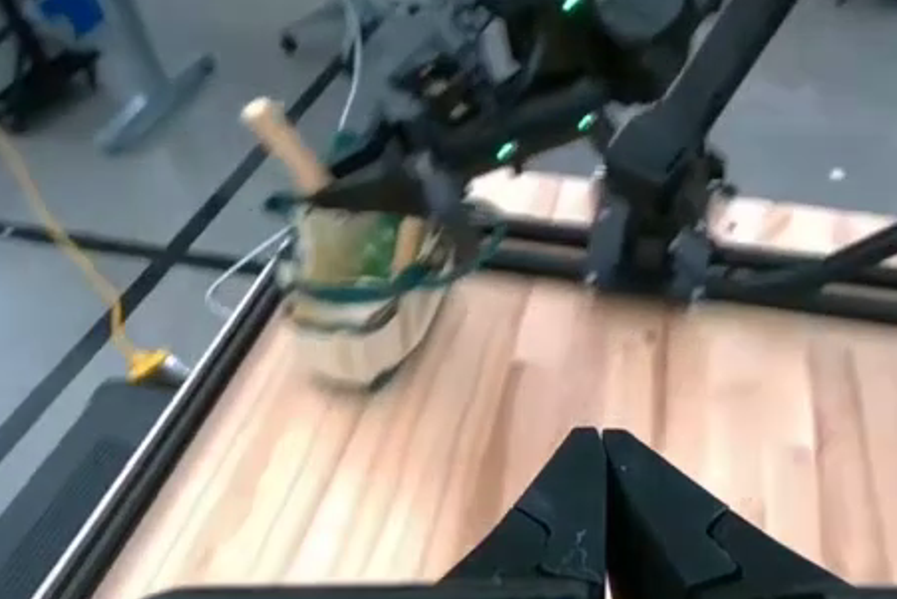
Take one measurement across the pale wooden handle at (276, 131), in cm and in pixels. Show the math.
Physical size ≈ 6.7 cm
Opposite edges: (252, 101), (321, 186)
Size in the image = sqrt((321 - 252)^2 + (186 - 101)^2) = 109 px
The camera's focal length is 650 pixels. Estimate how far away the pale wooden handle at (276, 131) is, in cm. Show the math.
Depth = focal length * physical size / size in the image = 650 * 6.7 / 109 = 40.0 cm
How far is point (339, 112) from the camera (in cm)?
253.4
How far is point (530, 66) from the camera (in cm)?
40.6
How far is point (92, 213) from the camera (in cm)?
209.0
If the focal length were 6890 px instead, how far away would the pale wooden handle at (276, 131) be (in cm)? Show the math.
Depth = focal length * physical size / size in the image = 6890 * 6.7 / 109 = 423.5 cm
